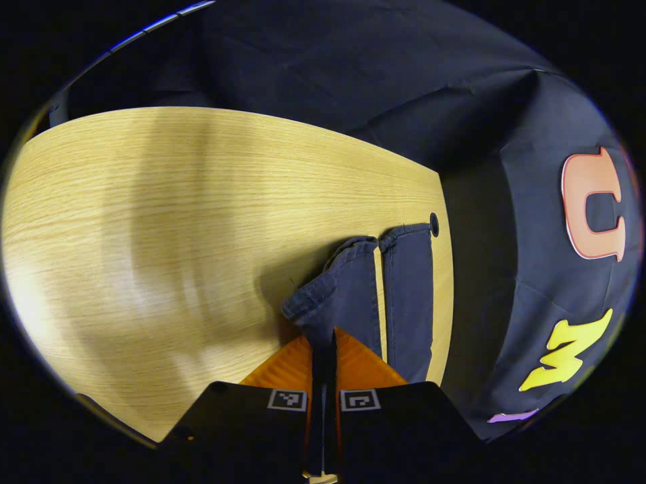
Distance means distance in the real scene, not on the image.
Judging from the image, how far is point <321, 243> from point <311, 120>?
Roughly 53.8 cm
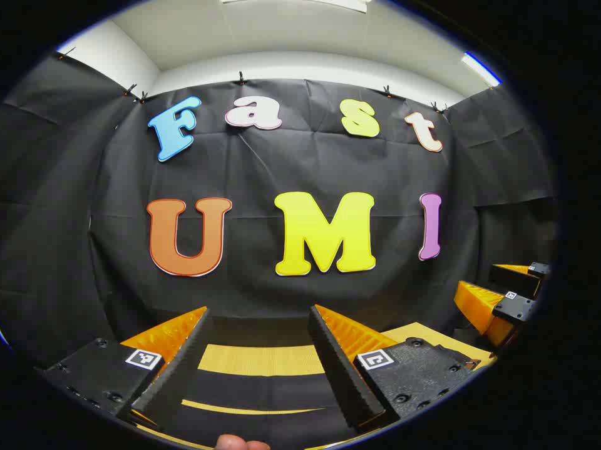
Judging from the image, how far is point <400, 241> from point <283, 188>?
Roughly 47.6 cm
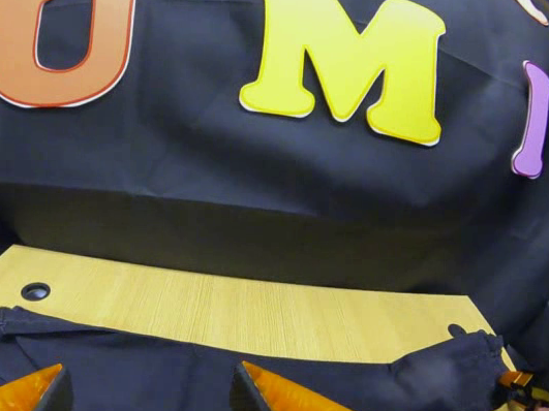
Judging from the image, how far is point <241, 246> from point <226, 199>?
Roughly 10.9 cm
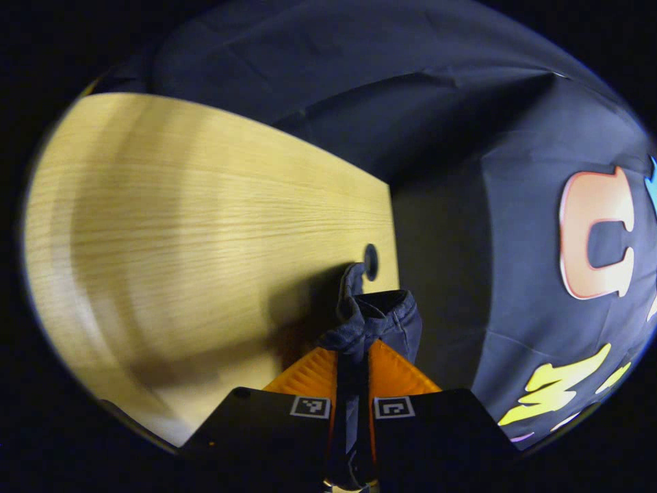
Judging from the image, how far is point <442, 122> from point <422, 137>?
Roughly 5.6 cm
